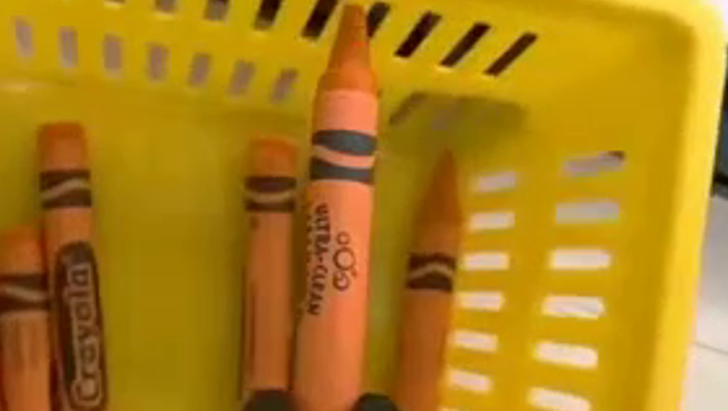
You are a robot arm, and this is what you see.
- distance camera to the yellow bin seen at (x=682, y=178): 11.9cm.
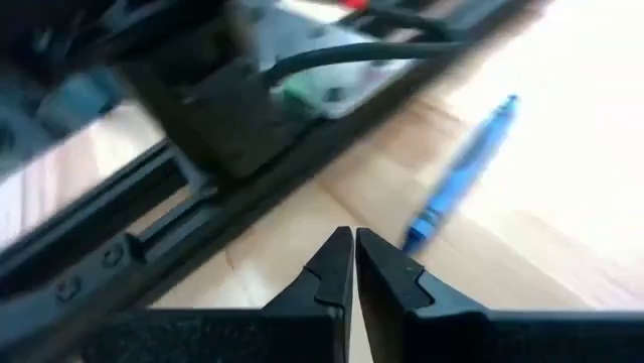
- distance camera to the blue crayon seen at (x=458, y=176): 13.7cm.
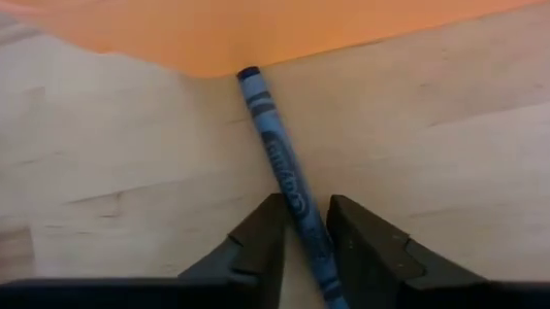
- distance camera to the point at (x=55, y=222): 11.7cm.
